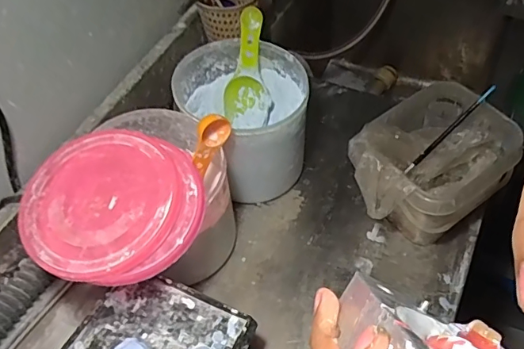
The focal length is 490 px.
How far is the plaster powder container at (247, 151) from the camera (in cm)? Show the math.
Opposite edges: (239, 39), (239, 202)
Actual size ≈ 21.9 cm
Size in the image = 202 − 39 = 163 px
Depth = focal length × actual size ÷ size in the image = 490 × 21.9 ÷ 163 = 65.8 cm
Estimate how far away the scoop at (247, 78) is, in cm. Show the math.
Opposite edges: (246, 7), (253, 128)
Actual size ≈ 15.9 cm
Size in the image = √((253 − 246)² + (128 − 7)²) = 121 px
Depth = focal length × actual size ÷ size in the image = 490 × 15.9 ÷ 121 = 64.4 cm
